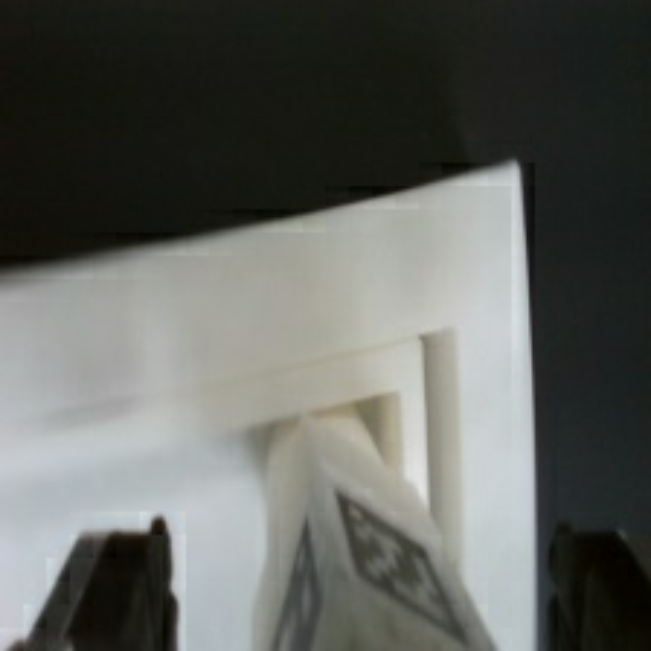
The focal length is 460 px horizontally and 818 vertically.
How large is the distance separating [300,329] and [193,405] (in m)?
0.027

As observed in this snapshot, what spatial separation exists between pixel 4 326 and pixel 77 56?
1.87 inches

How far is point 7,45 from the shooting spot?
12.1 centimetres

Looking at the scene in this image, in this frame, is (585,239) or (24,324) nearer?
(24,324)

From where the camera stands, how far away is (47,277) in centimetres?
10.0

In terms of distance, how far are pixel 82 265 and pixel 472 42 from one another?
11.0 cm

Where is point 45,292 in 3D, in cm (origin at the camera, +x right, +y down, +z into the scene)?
(-6.2, -0.3, 9.9)

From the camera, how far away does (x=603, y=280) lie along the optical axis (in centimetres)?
14.8

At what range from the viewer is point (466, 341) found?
114 millimetres

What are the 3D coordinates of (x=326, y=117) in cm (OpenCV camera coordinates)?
(-0.1, -3.3, 13.3)

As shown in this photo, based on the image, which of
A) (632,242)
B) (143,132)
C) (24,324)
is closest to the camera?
(24,324)

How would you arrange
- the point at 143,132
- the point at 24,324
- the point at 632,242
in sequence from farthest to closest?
the point at 632,242 → the point at 143,132 → the point at 24,324

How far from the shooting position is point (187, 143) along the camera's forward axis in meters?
0.128

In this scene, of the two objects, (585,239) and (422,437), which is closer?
(422,437)

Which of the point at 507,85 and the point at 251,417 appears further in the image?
the point at 507,85

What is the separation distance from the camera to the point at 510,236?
11.4 cm

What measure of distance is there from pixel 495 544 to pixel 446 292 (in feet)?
0.132

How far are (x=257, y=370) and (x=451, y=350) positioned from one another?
0.048 m

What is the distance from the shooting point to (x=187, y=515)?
13.4 cm

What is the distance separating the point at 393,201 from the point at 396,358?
21mm

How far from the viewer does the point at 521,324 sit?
0.116 metres

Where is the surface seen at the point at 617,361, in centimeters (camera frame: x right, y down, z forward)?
(9.4, 0.8, 15.2)

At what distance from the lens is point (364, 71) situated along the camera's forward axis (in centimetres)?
13.3
